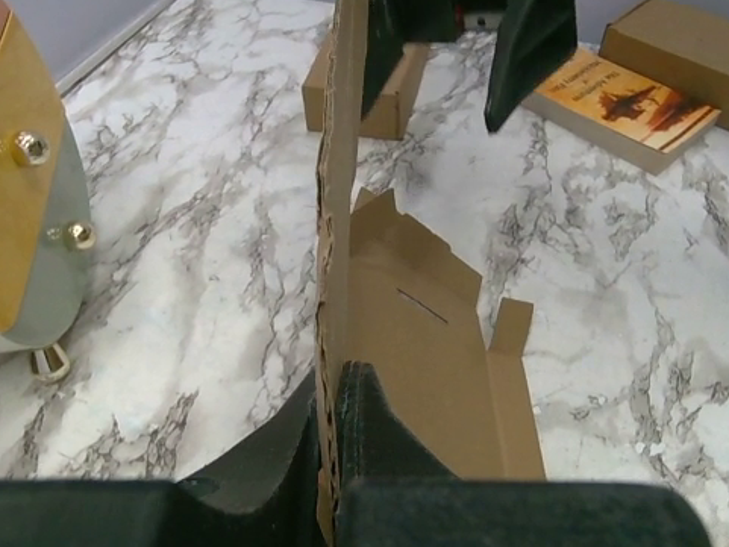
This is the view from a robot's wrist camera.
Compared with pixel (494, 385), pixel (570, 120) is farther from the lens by 18.4 centimetres.
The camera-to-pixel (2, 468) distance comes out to 37.8 centimetres.
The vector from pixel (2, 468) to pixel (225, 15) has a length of 59.6 centimetres.
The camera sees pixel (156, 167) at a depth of 57.3 centimetres.
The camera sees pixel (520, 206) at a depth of 52.1 centimetres.
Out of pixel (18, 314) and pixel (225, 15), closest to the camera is pixel (18, 314).
